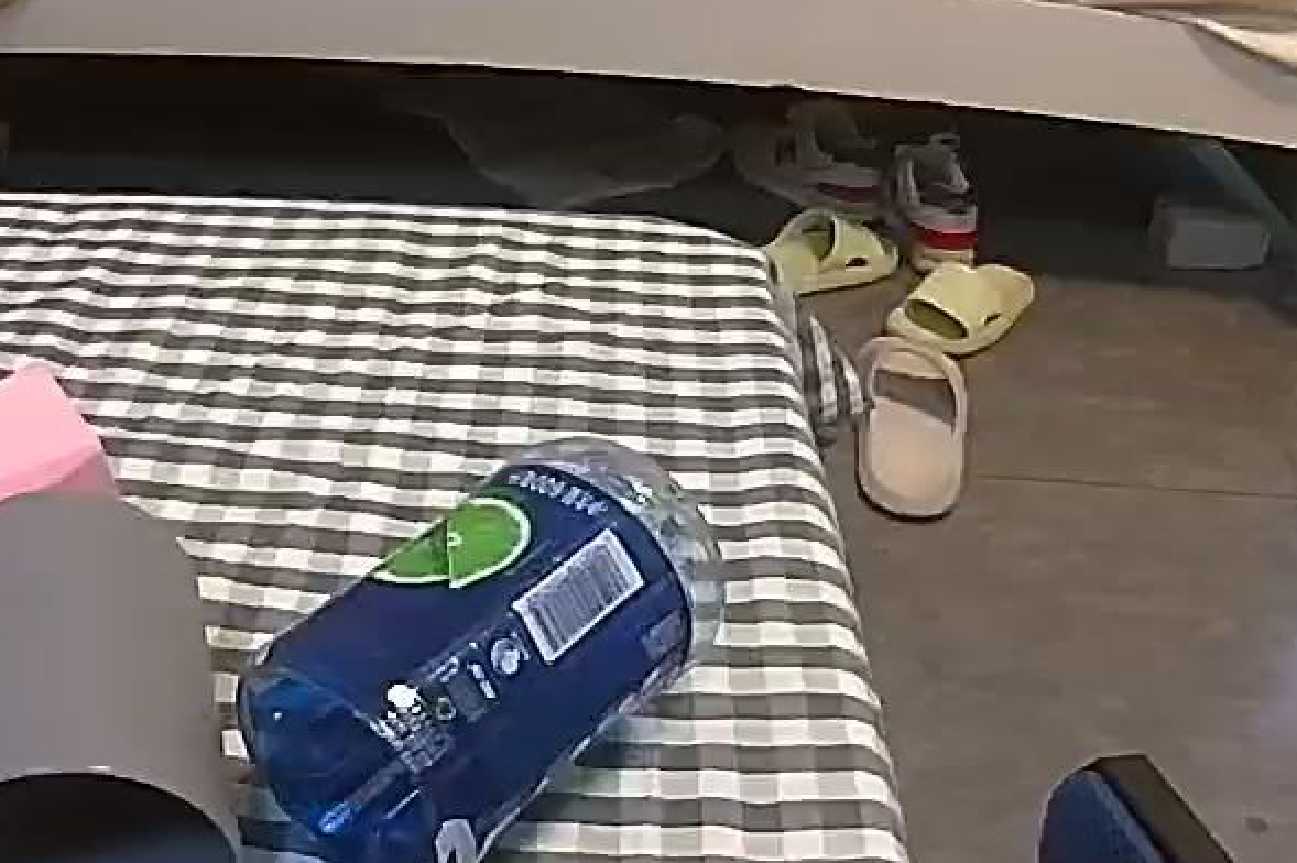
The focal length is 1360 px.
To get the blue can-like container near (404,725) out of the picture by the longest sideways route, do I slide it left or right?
right
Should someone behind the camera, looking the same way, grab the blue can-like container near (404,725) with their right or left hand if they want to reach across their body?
right
